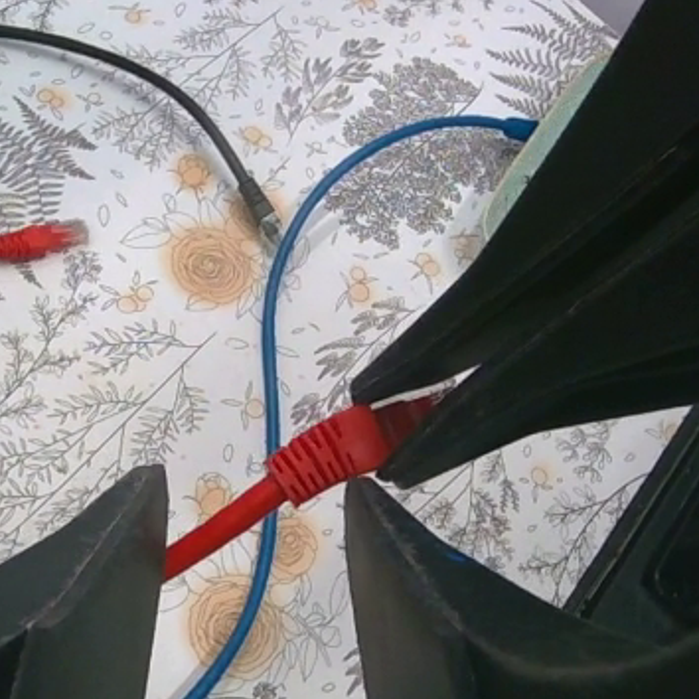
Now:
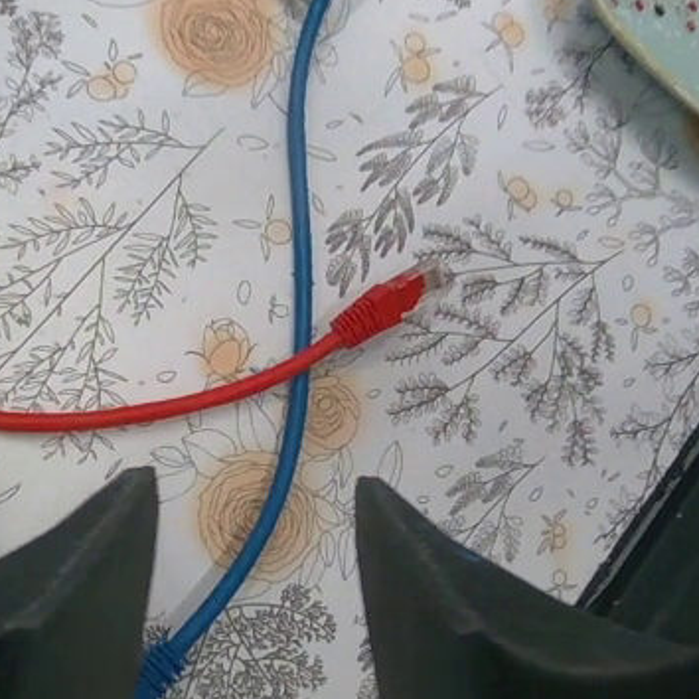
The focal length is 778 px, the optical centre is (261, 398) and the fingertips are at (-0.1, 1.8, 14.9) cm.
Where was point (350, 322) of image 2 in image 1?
[314, 449]
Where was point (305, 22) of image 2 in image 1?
[275, 259]
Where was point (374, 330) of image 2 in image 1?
[331, 470]
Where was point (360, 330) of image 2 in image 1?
[321, 462]
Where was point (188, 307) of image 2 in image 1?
[186, 463]
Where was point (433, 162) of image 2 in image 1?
[372, 359]
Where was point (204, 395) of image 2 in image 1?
[196, 528]
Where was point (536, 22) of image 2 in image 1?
[448, 259]
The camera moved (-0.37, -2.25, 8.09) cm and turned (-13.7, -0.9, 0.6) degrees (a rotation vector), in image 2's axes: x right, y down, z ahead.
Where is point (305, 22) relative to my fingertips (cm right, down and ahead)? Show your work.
Match in image 1: (275, 259)
Lens distortion: small, but the shift is too small to rely on once the turn is undone
Depth by eye ≈ 27.2 cm
Right of the camera = (x - centre x) * depth / focal length = (305 - 261) * 27.2 / 778 = 1.5 cm
Down from the camera = (y - centre y) * depth / focal length = (22 - 398) * 27.2 / 778 = -13.1 cm
Offset = (right, down, depth) - fingertips = (1.5, -13.1, 27.2) - (-0.1, 1.8, 14.9) = (1.6, -14.9, 12.3) cm
Between the fingers? no
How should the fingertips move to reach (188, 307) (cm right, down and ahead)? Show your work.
Match in image 1: (186, 463)
Lens distortion: small
Corrected for the turn = (186, 463) rotated by (13.7, 0.9, -0.6) degrees = (197, 277)
Parallax in y = 277 - 307 = -30 px
Pixels from centre = 277 - 398 = -121 px
Depth = (focal length * move down - pixels from centre * move ahead) / parallax = (778 * (-2.25) - (-121) * 8.09) / (-30) = (-1750.5 - (-978.89)) / (-30) = -771.61 / (-30) = 25.7 cm
Right of the camera = (x - centre x) * depth / focal length = (188 - 261) * 25.7 / 778 = -2.4 cm
Down from the camera = (y - centre y) * depth / focal length = (307 - 398) * 25.7 / 778 = -3.0 cm
Offset = (right, down, depth) - fingertips = (-2.4, -3.0, 25.7) - (-0.1, 1.8, 14.9) = (-2.3, -4.8, 10.8) cm
Between the fingers? no
